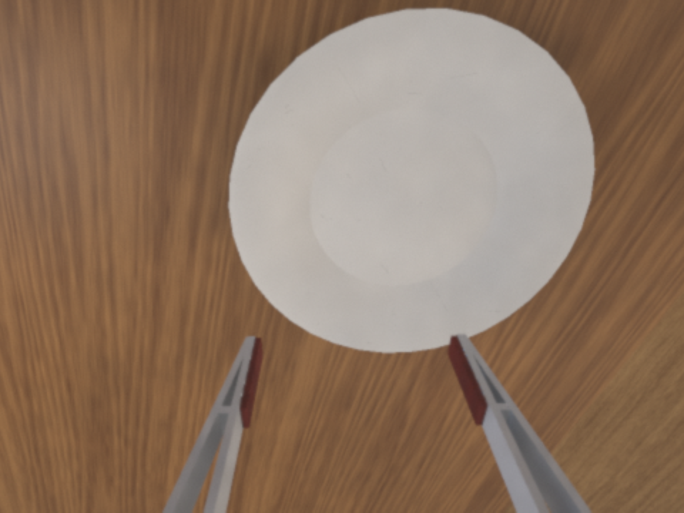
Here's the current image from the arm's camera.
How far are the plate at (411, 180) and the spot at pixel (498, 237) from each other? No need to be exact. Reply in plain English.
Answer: distance from the plate at (411, 180) to the spot at pixel (498, 237) is roughly 5 cm
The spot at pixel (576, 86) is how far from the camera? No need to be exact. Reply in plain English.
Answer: The camera is separated from the spot at pixel (576, 86) by 16 cm.
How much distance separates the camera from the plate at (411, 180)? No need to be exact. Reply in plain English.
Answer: The depth of the plate at (411, 180) is 17 cm.
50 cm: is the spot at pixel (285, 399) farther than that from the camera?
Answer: no
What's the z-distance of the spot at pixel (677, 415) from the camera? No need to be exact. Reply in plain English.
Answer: The spot at pixel (677, 415) sits 126 cm from the camera.
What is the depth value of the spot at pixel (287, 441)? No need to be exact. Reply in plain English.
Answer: The spot at pixel (287, 441) is at a depth of 26 cm.
